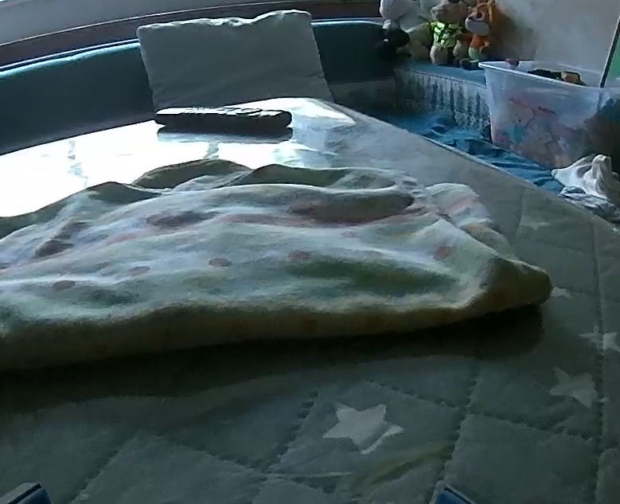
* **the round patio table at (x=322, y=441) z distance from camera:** No round patio table in this image.
* **pixel of the quilted table:** (x=521, y=432)
